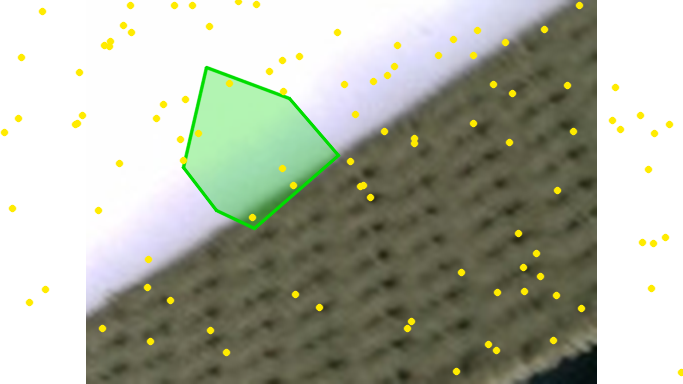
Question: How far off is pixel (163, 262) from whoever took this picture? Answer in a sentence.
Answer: Pixel (163, 262) sits about 36.9 cm away.

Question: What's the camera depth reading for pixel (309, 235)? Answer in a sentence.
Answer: Pixel (309, 235) sits about 31.6 cm away.

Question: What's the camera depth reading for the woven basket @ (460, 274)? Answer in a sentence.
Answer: The woven basket @ (460, 274) sits about 26.0 cm away.

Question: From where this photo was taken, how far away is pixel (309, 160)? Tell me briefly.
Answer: 33.3 cm from the camera.

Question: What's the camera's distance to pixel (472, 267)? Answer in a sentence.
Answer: I'd estimate 25.8 cm.

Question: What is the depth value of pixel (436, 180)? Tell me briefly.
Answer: About 28.7 cm from the camera.

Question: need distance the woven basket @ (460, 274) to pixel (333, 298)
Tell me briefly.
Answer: Around 5.1 cm, point to point.

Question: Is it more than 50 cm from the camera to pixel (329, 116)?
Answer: No

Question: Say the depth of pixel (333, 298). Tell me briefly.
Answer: Roughly 29.2 cm from the viewpoint.

